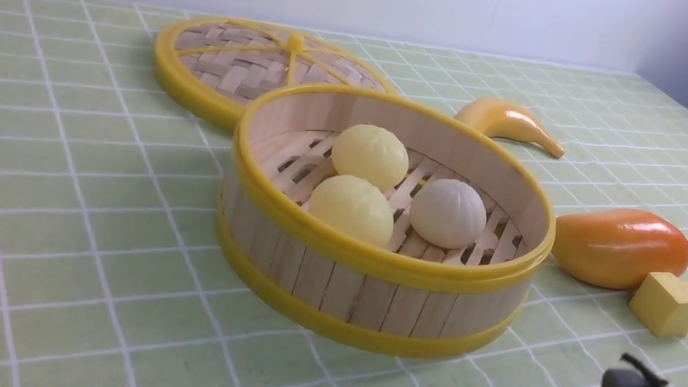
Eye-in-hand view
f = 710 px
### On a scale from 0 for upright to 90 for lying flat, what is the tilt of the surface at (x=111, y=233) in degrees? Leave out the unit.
90

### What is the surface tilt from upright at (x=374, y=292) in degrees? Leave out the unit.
1

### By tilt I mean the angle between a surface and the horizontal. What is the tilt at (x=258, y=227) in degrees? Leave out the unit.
89

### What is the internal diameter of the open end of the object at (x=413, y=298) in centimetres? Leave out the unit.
20.5

